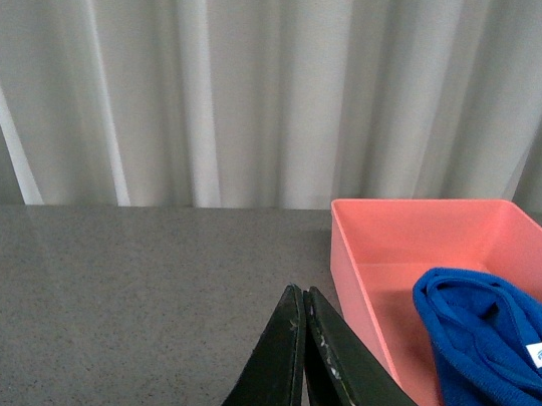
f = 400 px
Operator: Point to the dark grey speckled stone-like desktop. (Use 'none' if it's out of view.)
Robot: (119, 304)
